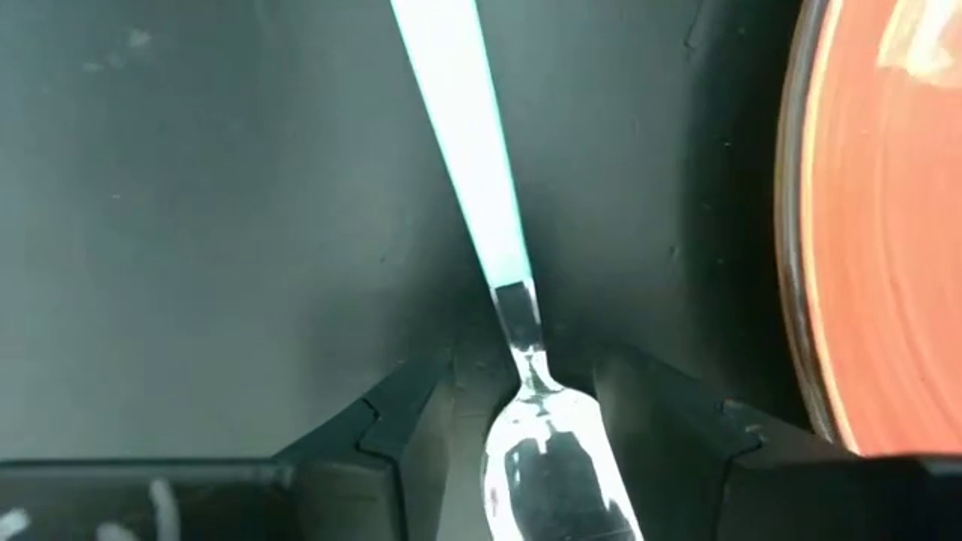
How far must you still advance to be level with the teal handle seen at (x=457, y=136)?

1.1 cm

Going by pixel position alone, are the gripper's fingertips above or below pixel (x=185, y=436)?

above

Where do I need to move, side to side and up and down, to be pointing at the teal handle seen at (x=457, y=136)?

1.6 cm left, then 4.8 cm up

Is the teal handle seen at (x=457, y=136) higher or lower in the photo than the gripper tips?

higher

